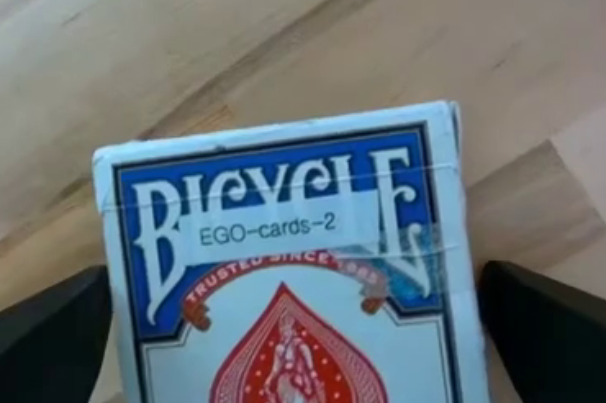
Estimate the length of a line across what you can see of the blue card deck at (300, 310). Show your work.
Real span ≈ 6.4 cm
Edge pixels: (118, 330), (474, 291)
Span in pixels = √((474 - 118)² + (330 - 291)²) = 358 px
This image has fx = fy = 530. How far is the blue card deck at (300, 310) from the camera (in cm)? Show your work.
Distance from the camera = focal length × real span / span in pixels = 530 × 6.4 / 358 = 9.5 cm
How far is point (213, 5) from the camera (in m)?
0.103
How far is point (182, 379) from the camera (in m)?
0.096
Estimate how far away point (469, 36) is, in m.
0.095
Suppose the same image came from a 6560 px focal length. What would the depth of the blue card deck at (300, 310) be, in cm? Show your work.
Distance from the camera = focal length × real span / span in pixels = 6560 × 6.4 / 358 = 117.3 cm
